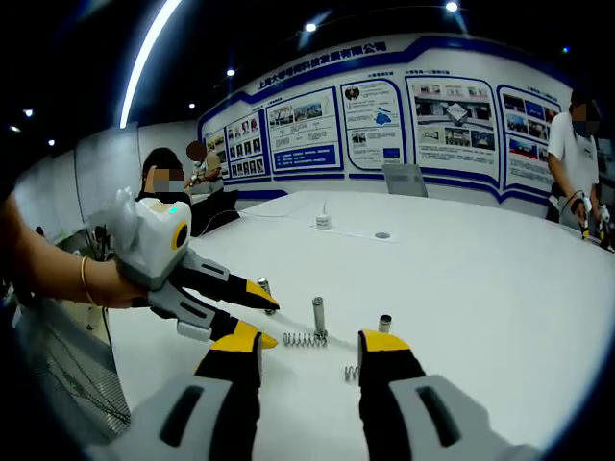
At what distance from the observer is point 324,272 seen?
369 mm

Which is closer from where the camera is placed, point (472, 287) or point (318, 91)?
point (472, 287)

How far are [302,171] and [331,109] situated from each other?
37.68 inches

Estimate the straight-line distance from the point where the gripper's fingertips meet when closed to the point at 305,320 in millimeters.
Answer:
140

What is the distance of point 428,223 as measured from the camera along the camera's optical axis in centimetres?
55.5

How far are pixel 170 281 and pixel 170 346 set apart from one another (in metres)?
0.131

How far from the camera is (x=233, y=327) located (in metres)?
0.160

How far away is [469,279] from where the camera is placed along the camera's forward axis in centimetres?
27.7

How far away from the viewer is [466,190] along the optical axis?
1.575m

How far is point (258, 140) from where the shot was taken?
114.31 inches

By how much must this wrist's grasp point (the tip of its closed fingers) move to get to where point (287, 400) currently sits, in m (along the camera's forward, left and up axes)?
(0.022, 0.026, -0.095)

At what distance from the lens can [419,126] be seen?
160.6 cm

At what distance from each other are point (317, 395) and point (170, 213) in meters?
0.211

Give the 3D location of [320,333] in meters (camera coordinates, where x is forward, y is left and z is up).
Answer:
(0.222, -0.011, -0.115)

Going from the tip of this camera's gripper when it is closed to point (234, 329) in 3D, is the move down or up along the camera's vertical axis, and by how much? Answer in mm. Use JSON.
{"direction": "down", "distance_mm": 21}

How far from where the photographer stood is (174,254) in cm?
15.2

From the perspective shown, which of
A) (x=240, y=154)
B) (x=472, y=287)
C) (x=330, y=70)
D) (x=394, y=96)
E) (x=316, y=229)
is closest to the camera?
(x=472, y=287)

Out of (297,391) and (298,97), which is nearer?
(297,391)

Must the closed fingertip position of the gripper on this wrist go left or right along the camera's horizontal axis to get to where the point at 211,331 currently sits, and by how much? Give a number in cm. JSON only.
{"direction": "left", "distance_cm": 8.6}

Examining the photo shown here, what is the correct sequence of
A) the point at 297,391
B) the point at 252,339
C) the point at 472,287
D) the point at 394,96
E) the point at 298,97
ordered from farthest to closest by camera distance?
the point at 298,97 > the point at 394,96 > the point at 472,287 > the point at 297,391 > the point at 252,339

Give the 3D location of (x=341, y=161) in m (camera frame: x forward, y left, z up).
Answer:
(2.303, -0.369, 0.914)

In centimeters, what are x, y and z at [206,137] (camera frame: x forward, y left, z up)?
(372.6, 237.5, 225.9)

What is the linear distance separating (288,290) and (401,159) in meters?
2.064

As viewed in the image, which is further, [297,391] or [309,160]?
[309,160]

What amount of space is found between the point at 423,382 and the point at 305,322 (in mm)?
222

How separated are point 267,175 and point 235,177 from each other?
897 mm

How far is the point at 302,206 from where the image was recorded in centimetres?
86.3
